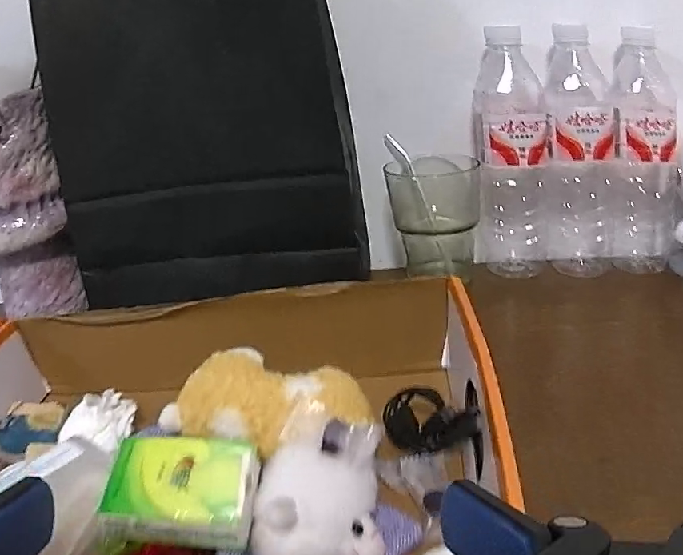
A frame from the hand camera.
Give the 3D distance separating the white plush near (319, 511) and the green tissue pack near (179, 487). Tell me briefly.
About 62 mm.
Determine the distance from the orange-edged cardboard box near (479, 351) to point (203, 265). Tell me briefly.
roughly 281 mm
Let me know the depth of the green tissue pack near (179, 487). Tell me briefly.
Depth: 240 mm.
The white plush near (319, 511) or the orange-edged cardboard box near (479, 351): which one is farther away from the camera? Tell me briefly.
Probably the orange-edged cardboard box.
